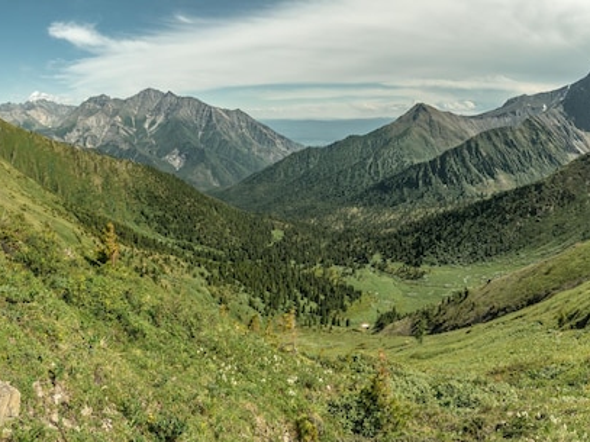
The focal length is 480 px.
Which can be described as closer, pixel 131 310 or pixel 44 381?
pixel 44 381

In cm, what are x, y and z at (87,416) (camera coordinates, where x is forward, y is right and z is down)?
(2139, -912, 863)

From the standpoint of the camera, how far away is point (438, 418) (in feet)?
114

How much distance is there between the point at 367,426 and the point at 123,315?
1777 centimetres

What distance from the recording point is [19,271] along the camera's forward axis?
96.4 feet

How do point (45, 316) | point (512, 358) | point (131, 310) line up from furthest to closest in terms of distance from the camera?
1. point (512, 358)
2. point (131, 310)
3. point (45, 316)

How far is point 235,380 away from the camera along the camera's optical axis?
30937 mm

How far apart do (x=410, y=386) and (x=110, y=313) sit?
26.5 metres

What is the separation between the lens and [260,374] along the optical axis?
33283 mm

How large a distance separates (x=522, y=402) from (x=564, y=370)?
13416 millimetres

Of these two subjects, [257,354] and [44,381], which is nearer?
[44,381]

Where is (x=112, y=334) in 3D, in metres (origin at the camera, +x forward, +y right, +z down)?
(29.25, -11.01, 6.83)

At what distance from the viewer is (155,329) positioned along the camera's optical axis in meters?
32.0

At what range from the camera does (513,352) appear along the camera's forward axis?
69.7 metres

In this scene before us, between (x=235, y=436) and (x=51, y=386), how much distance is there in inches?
375

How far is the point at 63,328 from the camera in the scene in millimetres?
25821

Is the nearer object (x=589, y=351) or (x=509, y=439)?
(x=509, y=439)

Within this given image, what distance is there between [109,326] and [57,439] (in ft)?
36.6

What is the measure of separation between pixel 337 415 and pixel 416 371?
2084cm

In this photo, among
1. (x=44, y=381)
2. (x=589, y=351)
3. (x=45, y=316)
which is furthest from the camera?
(x=589, y=351)

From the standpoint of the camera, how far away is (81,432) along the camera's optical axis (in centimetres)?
2011

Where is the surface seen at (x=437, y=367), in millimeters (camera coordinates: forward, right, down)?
(73631, 22130, 22762)

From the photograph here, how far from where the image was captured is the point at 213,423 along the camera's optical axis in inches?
991
